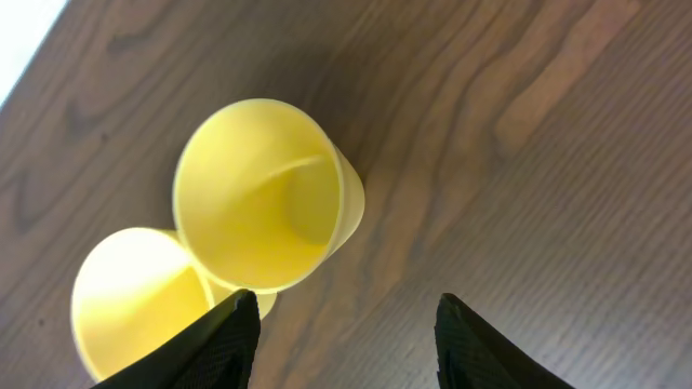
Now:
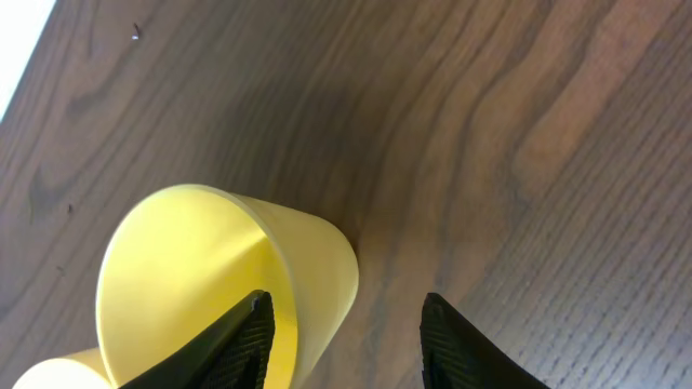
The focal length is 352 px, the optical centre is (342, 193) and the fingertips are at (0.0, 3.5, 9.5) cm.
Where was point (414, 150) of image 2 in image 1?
[420, 111]
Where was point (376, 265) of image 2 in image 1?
[379, 196]
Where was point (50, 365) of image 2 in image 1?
[131, 233]
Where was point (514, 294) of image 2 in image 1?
[485, 226]
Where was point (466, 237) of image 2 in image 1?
[453, 181]
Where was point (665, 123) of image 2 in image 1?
[609, 107]
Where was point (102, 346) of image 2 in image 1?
[180, 228]
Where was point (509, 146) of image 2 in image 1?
[494, 114]
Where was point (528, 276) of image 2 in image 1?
[497, 213]
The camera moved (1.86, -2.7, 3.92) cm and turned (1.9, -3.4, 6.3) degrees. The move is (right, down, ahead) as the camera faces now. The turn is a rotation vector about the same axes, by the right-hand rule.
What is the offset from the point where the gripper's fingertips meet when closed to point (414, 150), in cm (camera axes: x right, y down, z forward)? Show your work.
Same point in image 1: (420, 111)
Lens distortion: small
Corrected for the turn = (420, 111) rotated by (-1.9, 3.4, -6.3) degrees = (433, 113)
Parallax in y = 113 - 150 = -37 px
Pixels from centre = 113 - 193 = -80 px
Depth = (focal length · move down - pixels from centre · move ahead) / parallax = (352 · (-2.7) - (-80) · 3.92) / (-37) = (-950.4 - (-313.6)) / (-37) = -636.8 / (-37) = 17.2 cm
Right of the camera = (x - centre x) · depth / focal length = (414 - 342) · 17.2 / 352 = 3.5 cm
Down from the camera = (y - centre y) · depth / focal length = (150 - 193) · 17.2 / 352 = -2.1 cm
Offset = (right, down, depth) - fingertips = (3.5, -2.1, 17.2) - (0.0, 3.5, 9.5) = (3.5, -5.6, 7.7) cm
Between the fingers? no
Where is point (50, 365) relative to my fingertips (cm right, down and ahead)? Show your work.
Same point in image 1: (131, 233)
Lens distortion: small
Corrected for the turn = (131, 233) rotated by (-1.9, 3.4, -6.3) degrees = (163, 265)
Parallax in x = 163 - 50 = 113 px
Pixels from centre = 163 - 342 = -179 px
Depth = (focal length · move right - pixels from centre · move ahead) / parallax = (352 · 1.86 - (-179) · 3.92) / 113 = (654.72 - (-701.68)) / 113 = 1356.4 / 113 = 12.0 cm
Right of the camera ≈ -10.1 cm
Down from the camera ≈ 6.0 cm
Offset = (right, down, depth) - fingertips = (-10.1, 6.0, 12.0) - (0.0, 3.5, 9.5) = (-10.1, 2.5, 2.5) cm
Between the fingers? no
